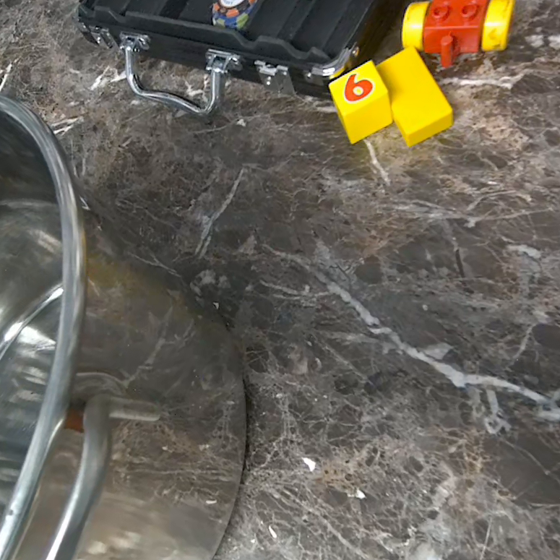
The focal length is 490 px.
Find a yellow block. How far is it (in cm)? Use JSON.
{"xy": [423, 115], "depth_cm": 29.7}
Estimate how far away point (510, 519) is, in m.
0.226
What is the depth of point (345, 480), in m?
0.261
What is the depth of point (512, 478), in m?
0.231
